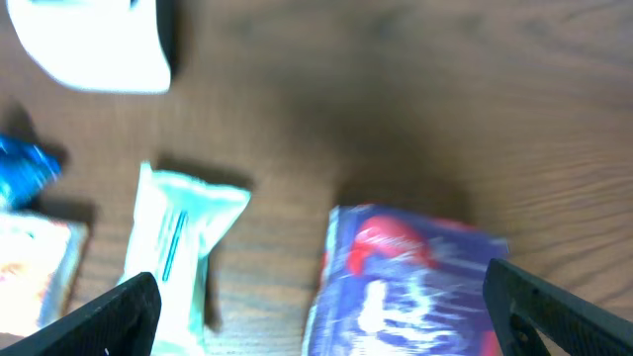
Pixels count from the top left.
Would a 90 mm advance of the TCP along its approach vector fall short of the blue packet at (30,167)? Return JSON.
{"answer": true}
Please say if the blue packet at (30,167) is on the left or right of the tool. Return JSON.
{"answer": "left"}
